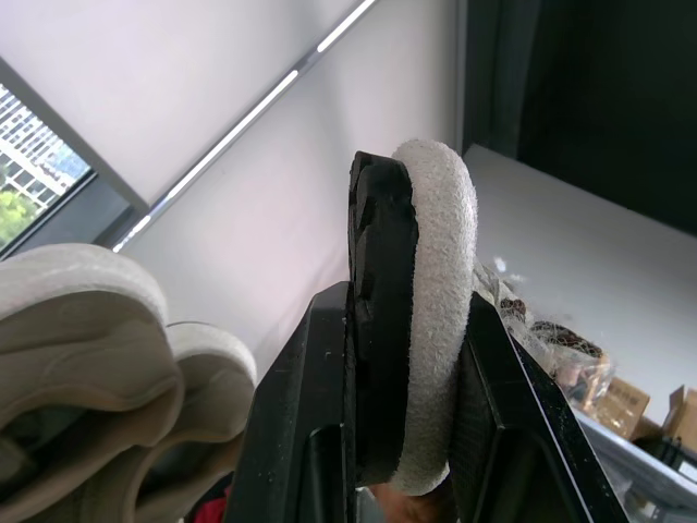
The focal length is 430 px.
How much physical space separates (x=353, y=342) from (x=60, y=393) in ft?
0.462

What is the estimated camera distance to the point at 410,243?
73 millimetres

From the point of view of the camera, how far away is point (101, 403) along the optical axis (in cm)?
16.2

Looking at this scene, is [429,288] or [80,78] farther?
[80,78]

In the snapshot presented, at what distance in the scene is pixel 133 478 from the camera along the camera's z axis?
187 mm

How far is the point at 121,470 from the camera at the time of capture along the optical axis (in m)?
0.186

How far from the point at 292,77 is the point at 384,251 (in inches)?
50.96

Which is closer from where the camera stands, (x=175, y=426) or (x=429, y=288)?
(x=429, y=288)

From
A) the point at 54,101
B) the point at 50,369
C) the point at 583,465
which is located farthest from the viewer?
the point at 54,101

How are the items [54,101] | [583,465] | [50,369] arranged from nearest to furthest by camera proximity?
[583,465], [50,369], [54,101]

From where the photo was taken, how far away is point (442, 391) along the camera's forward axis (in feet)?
0.223

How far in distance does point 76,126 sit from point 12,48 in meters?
0.161

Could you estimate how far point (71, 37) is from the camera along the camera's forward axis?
79.7 centimetres

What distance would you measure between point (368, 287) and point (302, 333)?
14mm

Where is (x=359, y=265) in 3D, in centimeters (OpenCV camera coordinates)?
(0.1, 0.1, 7.6)

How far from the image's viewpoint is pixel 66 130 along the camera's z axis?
860mm

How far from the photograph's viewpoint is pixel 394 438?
2.78 inches

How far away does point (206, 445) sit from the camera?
0.217 meters

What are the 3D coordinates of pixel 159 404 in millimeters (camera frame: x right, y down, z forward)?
(-82, 61, 180)

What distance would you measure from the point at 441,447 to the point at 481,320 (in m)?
0.022

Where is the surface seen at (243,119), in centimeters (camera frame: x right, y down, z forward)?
(-29.9, -38.5, 117.3)

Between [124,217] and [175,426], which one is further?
[124,217]

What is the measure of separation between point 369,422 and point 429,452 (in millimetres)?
11
